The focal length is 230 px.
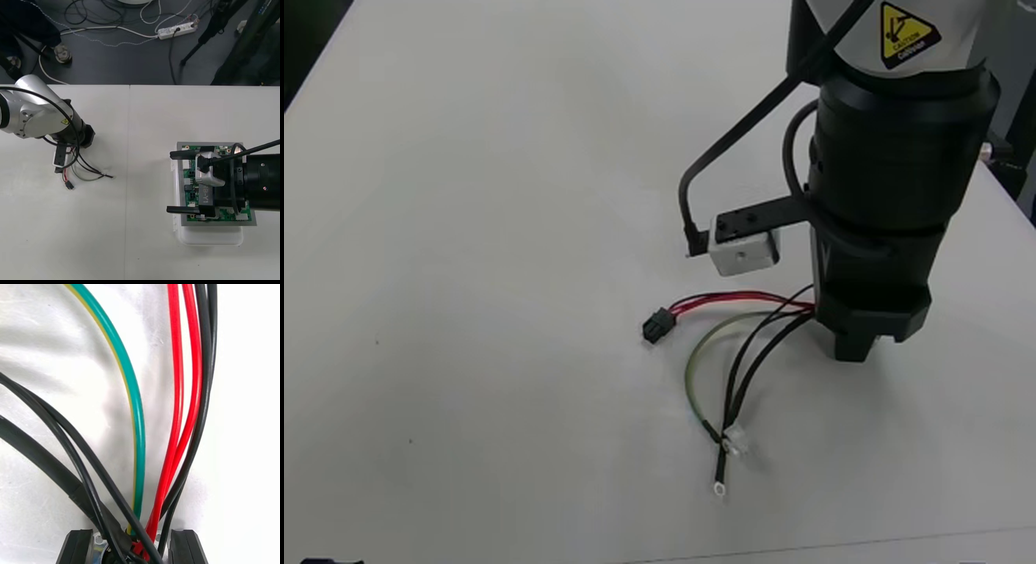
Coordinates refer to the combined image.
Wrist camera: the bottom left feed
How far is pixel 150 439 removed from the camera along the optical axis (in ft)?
0.30

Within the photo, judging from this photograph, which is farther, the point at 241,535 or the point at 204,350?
the point at 241,535

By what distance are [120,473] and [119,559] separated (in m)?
0.03

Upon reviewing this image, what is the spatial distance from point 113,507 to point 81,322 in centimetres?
7.4

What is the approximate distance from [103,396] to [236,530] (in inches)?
3.40

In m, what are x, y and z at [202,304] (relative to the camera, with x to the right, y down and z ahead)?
(0.017, -0.033, 0.065)

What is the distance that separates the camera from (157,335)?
0.08 m

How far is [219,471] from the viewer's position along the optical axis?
94 mm

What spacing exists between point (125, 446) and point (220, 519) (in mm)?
56

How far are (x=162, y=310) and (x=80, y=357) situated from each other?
0.03m

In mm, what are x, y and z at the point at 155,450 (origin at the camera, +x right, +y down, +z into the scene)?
(6, 11, 93)

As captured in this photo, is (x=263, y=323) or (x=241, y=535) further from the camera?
(x=241, y=535)

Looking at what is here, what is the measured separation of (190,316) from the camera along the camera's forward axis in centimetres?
6.7

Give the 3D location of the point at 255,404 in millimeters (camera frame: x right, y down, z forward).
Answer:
(43, -7, 85)

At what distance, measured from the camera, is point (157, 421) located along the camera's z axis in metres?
0.09

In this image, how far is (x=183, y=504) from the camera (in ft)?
0.33

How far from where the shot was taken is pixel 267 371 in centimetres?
8.1

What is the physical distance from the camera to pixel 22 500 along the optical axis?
0.10 meters

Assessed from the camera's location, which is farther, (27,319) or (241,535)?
(241,535)

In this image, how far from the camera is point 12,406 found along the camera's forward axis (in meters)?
0.09
